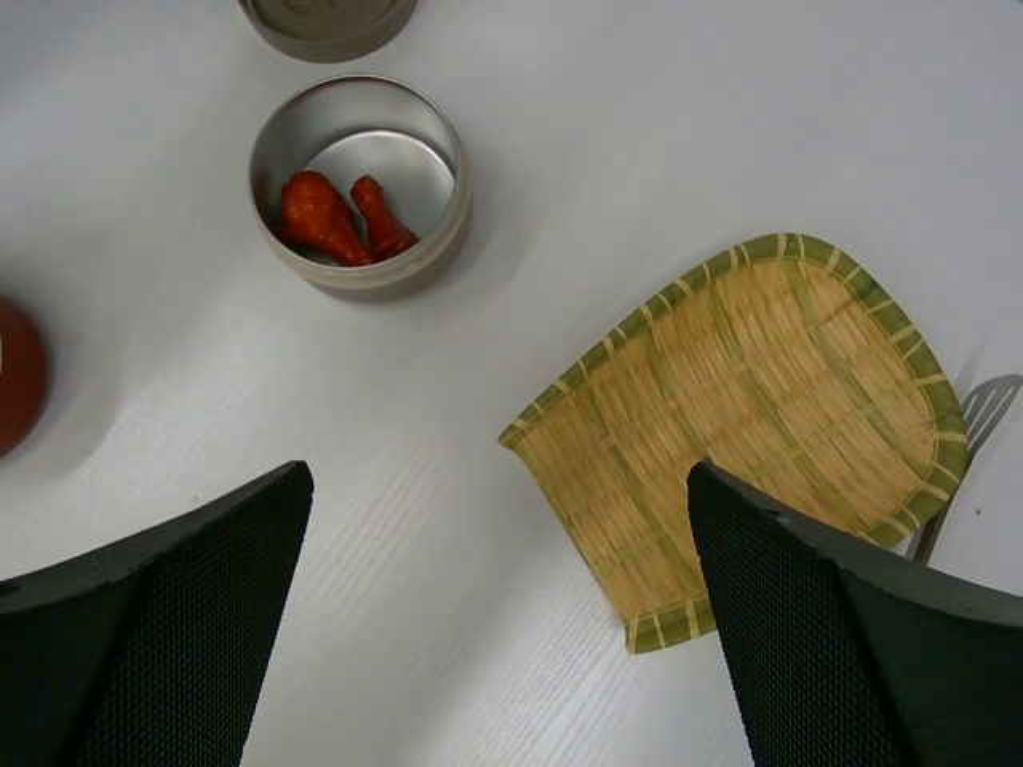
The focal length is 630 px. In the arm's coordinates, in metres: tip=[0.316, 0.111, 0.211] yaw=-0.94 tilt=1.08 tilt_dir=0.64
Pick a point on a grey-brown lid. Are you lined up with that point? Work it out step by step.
Grey-brown lid: pixel (310, 31)
Spot straight below the gripper: (502, 498)
Gap right in the picture: about -0.120 m
Gap up in the picture: about 0.282 m
Picture right, in the arm's axes = (cos(yaw), sin(yaw)) = (cos(-0.94), sin(-0.94)) = (0.590, -0.808)
Picture up, in the arm's axes = (-sin(yaw), cos(yaw)) = (0.808, 0.590)
Move = gap right * picture right + gap up * picture up = -0.120 * (0.590, -0.808) + 0.282 * (0.808, 0.590) = (0.157, 0.263) m
New position = tip + move = (0.316, 0.111) + (0.157, 0.263) = (0.473, 0.374) m
Length of the move = sqrt(0.157^2 + 0.263^2) = 0.306 m
Lined up (within 0.02 m)? 0.306 >= 0.02, so no
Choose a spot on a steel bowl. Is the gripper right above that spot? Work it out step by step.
Steel bowl: pixel (354, 127)
Spot straight below the gripper: (502, 498)
Gap right in the picture: about -0.086 m
Gap up in the picture: about 0.208 m
Picture right, in the arm's axes = (cos(yaw), sin(yaw)) = (cos(-0.94), sin(-0.94)) = (0.590, -0.808)
Picture up, in the arm's axes = (-sin(yaw), cos(yaw)) = (0.808, 0.590)
Move = gap right * picture right + gap up * picture up = -0.086 * (0.590, -0.808) + 0.208 * (0.808, 0.590) = (0.117, 0.192) m
New position = tip + move = (0.316, 0.111) + (0.117, 0.192) = (0.433, 0.303) m
Length of the move = sqrt(0.117^2 + 0.192^2) = 0.225 m
Lined up (within 0.02 m)? 0.225 >= 0.02, so no
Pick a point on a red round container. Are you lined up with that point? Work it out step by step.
Red round container: pixel (23, 355)
Spot straight below the gripper: (502, 498)
Gap right in the picture: about -0.260 m
Gap up in the picture: about 0.073 m
Picture right, in the arm's axes = (cos(yaw), sin(yaw)) = (cos(-0.94), sin(-0.94)) = (0.590, -0.808)
Picture up, in the arm's axes = (-sin(yaw), cos(yaw)) = (0.808, 0.590)
Move = gap right * picture right + gap up * picture up = -0.260 * (0.590, -0.808) + 0.073 * (0.808, 0.590) = (-0.094, 0.253) m
New position = tip + move = (0.316, 0.111) + (-0.094, 0.253) = (0.222, 0.364) m
Length of the move = sqrt((-0.094)^2 + 0.253^2) = 0.270 m
Lined up (within 0.02 m)? 0.270 >= 0.02, so no
